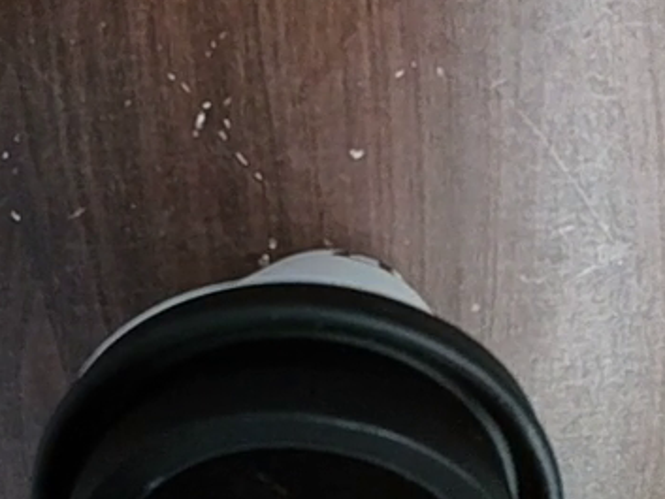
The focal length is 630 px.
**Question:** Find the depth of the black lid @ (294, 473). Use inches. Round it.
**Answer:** 3 in

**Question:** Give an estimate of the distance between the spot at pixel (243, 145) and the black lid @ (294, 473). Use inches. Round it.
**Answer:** 5 in

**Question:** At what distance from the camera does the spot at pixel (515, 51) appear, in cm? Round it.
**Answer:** 18 cm

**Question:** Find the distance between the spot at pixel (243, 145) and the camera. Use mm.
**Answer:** 194 mm

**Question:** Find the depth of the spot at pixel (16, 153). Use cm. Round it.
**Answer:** 20 cm

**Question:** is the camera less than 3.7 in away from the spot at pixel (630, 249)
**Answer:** no

